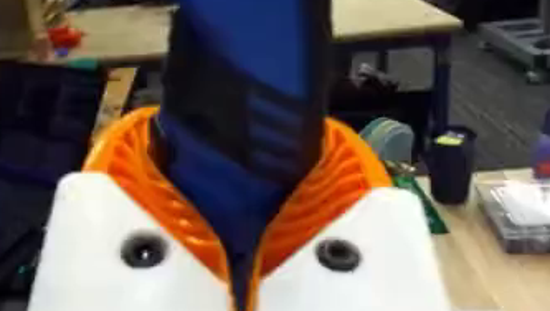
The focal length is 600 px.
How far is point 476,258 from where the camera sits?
32.20 inches

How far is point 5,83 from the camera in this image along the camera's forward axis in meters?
1.121

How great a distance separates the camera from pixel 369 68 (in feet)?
10.260

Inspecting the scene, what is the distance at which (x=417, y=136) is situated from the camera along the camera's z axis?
93.15 inches

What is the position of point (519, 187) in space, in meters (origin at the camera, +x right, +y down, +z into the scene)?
(0.349, 0.044, 0.914)

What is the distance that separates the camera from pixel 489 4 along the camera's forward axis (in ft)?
16.045

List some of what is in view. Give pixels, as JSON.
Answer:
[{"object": "screwdriver", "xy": [240, 52]}]

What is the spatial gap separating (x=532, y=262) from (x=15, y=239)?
0.724 m

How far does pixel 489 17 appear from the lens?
493.8 cm

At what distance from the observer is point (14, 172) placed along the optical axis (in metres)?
1.053

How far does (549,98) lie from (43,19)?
282.6 cm

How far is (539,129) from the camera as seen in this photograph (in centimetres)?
326.0

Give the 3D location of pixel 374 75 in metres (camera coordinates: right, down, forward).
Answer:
(0.458, -0.377, 2.850)
